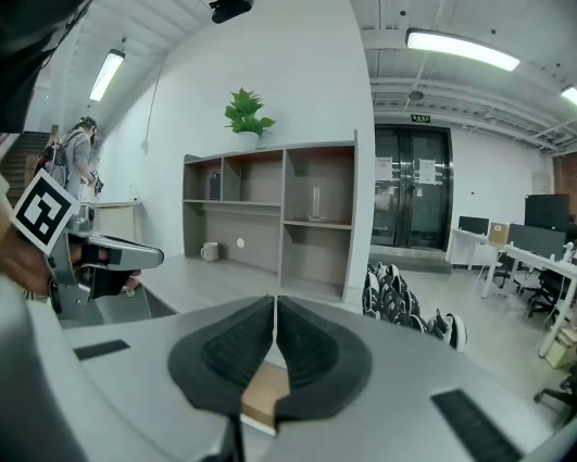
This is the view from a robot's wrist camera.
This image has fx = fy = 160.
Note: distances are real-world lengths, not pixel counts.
Q1. Now find how far pixel [245, 267] is from pixel [197, 173].
A1. approx 61.0 centimeters

Q2. What's the range from the camera to pixel [392, 279]?
A2. The camera is 139.5 centimeters from pixel [392, 279].

Q3. Can you estimate how far pixel [176, 107] is from pixel [177, 242]?
A3. About 110.1 centimeters.

Q4. Does pixel [176, 107] appear closer to the camera than pixel [352, 152] in this picture? Return a boolean.
A4. False

Q5. Of pixel [177, 242] and pixel [197, 173], which has the smaller depth?
A5. That would be pixel [197, 173].

Q6. How far back from the lens is pixel [168, 173]?
A6. Maybe 104.6 centimeters.

